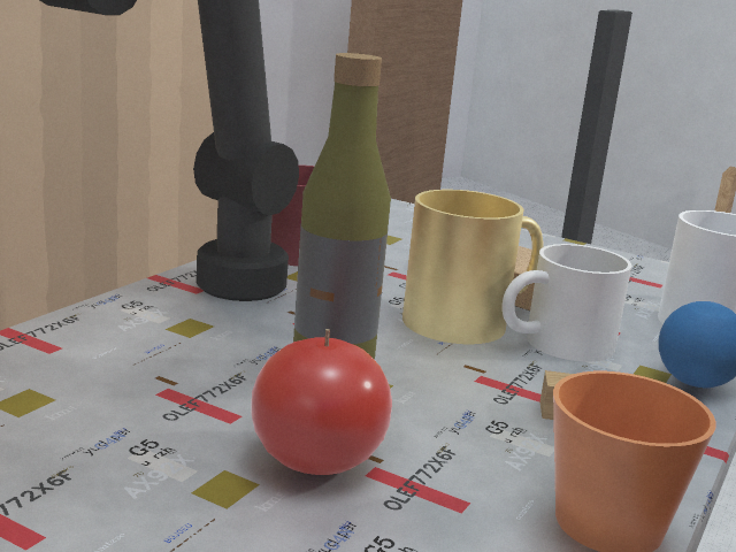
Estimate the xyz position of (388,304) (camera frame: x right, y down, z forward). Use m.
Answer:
(0.018, 0.025, 0.824)

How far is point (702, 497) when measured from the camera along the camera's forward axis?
22.12 inches

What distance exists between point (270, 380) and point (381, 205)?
151 mm

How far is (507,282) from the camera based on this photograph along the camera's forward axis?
754 mm

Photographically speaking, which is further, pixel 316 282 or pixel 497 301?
pixel 497 301

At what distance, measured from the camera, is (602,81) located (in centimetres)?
260.8

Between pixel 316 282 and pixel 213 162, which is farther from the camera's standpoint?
pixel 213 162

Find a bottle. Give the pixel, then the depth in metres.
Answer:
(345, 216), 0.601 metres

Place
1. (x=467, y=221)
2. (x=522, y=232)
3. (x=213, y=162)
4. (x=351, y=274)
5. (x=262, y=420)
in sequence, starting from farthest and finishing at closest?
(x=522, y=232)
(x=213, y=162)
(x=467, y=221)
(x=351, y=274)
(x=262, y=420)

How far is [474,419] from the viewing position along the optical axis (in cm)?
63.2

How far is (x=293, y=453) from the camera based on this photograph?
1.696ft

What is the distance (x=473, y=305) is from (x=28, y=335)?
0.346 m

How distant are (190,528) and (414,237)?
1.124 ft

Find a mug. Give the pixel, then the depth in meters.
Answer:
(573, 301), 0.726 meters

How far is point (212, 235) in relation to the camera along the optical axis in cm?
134.3

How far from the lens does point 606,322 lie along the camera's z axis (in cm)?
73.4

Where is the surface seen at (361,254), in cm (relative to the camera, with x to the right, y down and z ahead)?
(-0.4, -1.4, 61.2)

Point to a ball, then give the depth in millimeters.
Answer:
(699, 344), 679 millimeters

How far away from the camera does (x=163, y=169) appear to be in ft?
3.990

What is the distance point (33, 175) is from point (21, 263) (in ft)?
0.334
